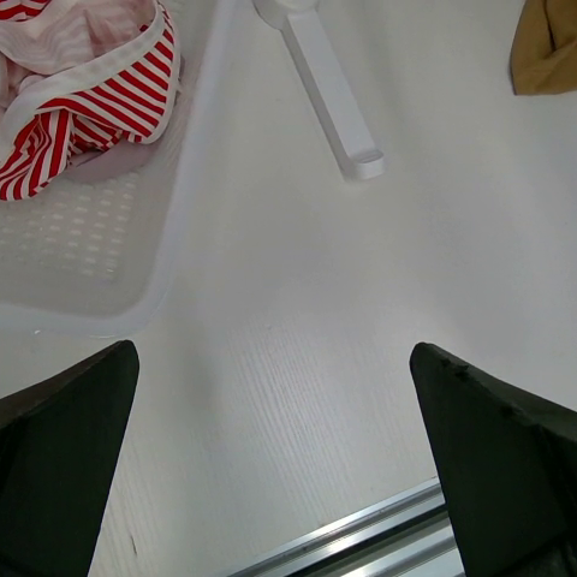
<question>If the goal is to move the gripper toward the red-and-white striped garment located at (13, 87), is the correct sideways direction left or right?</question>
<answer>left</answer>
<question>Can you tell if the white perforated basket located at (75, 259) is to the left of your hand?</question>
<answer>yes</answer>
<question>On the screen, to get to the white perforated basket located at (75, 259), which vertical direction does the red-and-white striped garment located at (13, 87) need to take?</question>
<answer>down</answer>
